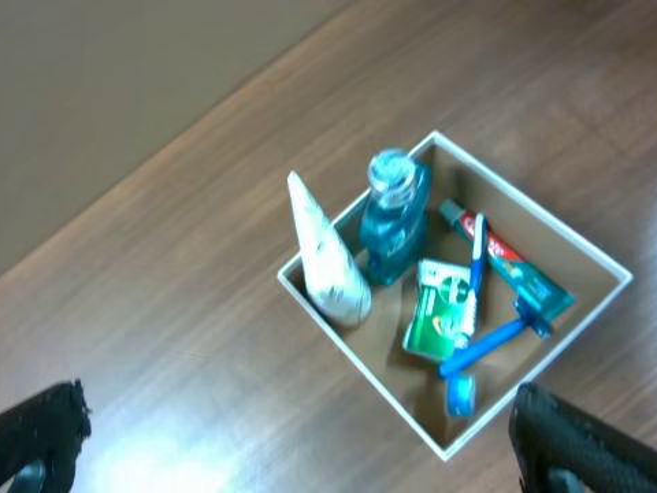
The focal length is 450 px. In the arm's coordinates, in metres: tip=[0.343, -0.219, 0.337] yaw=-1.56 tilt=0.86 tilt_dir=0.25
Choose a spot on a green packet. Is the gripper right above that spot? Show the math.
Green packet: at (444, 278)
Spot straight below the gripper: (397, 419)
Gap right in the picture ≈ 0.052 m
Gap up in the picture ≈ 0.123 m
Picture right, in the arm's axes = (cos(yaw), sin(yaw)) = (cos(-1.56), sin(-1.56)) = (0.011, -1.000)
Picture up, in the arm's axes = (-sin(yaw), cos(yaw)) = (1.000, 0.011)
Move = gap right × picture right + gap up × picture up = 0.052 × (0.011, -1.000) + 0.123 × (1.000, 0.011) = (0.124, -0.051) m
New position = tip + move = (0.343, -0.219) + (0.124, -0.051) = (0.467, -0.270) m
Distance to move = √(0.124² + (-0.051)²) = 0.134 m
Lined up (within 0.02 m)? 0.134 ≥ 0.02, so no
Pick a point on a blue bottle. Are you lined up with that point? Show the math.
Blue bottle: at (396, 217)
Spot straight below the gripper: (397, 419)
Gap right in the picture ≈ 0.016 m
Gap up in the picture ≈ 0.139 m
Picture right, in the arm's axes = (cos(yaw), sin(yaw)) = (cos(-1.56), sin(-1.56)) = (0.011, -1.000)
Picture up, in the arm's axes = (-sin(yaw), cos(yaw)) = (1.000, 0.011)
Move = gap right × picture right + gap up × picture up = 0.016 × (0.011, -1.000) + 0.139 × (1.000, 0.011) = (0.139, -0.014) m
New position = tip + move = (0.343, -0.219) + (0.139, -0.014) = (0.482, -0.233) m
Distance to move = √(0.139² + (-0.014)²) = 0.140 m
Lined up (within 0.02 m)? 0.140 ≥ 0.02, so no
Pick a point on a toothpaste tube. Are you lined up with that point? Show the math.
Toothpaste tube: at (550, 300)
Spot straight below the gripper: (397, 419)
Gap right in the picture ≈ 0.145 m
Gap up in the picture ≈ 0.101 m
Picture right, in the arm's axes = (cos(yaw), sin(yaw)) = (cos(-1.56), sin(-1.56)) = (0.011, -1.000)
Picture up, in the arm's axes = (-sin(yaw), cos(yaw)) = (1.000, 0.011)
Move = gap right × picture right + gap up × picture up = 0.145 × (0.011, -1.000) + 0.101 × (1.000, 0.011) = (0.103, -0.144) m
New position = tip + move = (0.343, -0.219) + (0.103, -0.144) = (0.446, -0.363) m
Distance to move = √(0.103² + (-0.144)²) = 0.177 m
Lined up (within 0.02 m)? 0.177 ≥ 0.02, so no
